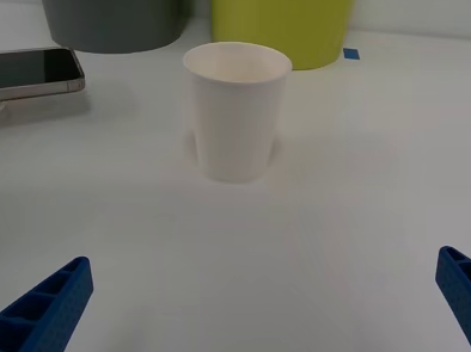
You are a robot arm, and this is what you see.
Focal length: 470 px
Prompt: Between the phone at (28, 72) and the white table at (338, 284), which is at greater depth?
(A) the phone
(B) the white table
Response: A

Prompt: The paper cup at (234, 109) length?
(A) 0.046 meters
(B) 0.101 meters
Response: B

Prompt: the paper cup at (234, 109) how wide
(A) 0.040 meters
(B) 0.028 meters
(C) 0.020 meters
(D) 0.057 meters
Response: D

